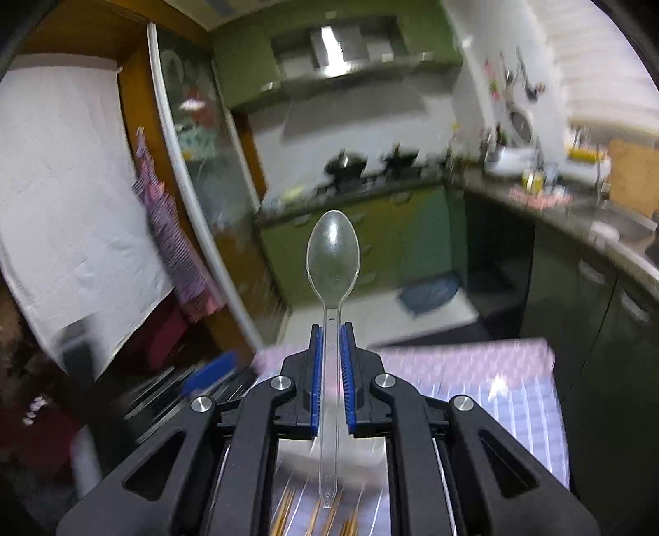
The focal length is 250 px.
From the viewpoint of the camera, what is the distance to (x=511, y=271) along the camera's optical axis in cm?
90.3

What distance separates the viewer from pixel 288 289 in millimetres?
1890

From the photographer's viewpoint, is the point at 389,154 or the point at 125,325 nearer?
the point at 125,325

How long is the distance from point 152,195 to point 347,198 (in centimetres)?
113.0

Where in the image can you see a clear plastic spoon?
(333, 260)

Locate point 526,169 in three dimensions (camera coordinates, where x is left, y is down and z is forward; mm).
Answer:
(-1046, -542, 952)

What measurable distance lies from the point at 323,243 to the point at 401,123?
2.083 meters

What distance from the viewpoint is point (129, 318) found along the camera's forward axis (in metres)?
0.835

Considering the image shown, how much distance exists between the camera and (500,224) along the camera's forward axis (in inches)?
35.88

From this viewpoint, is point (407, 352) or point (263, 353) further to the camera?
point (263, 353)

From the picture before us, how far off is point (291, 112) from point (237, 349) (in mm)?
1818

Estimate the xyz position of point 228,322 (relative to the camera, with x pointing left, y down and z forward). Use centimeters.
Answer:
(56.9, 28.7, 135.9)

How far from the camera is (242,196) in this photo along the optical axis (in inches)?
62.69

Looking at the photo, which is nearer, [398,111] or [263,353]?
[263,353]

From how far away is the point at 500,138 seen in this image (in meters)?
1.234

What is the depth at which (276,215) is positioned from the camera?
1.631 metres

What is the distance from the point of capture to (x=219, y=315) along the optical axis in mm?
1339

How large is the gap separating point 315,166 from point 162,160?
4.096 ft
